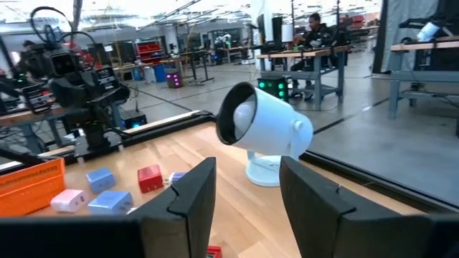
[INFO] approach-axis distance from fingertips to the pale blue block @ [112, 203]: 23 cm
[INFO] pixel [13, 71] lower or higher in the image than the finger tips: higher
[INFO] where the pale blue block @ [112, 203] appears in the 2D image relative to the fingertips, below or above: below
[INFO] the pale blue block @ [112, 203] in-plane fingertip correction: left: 21 cm; down: 20 cm
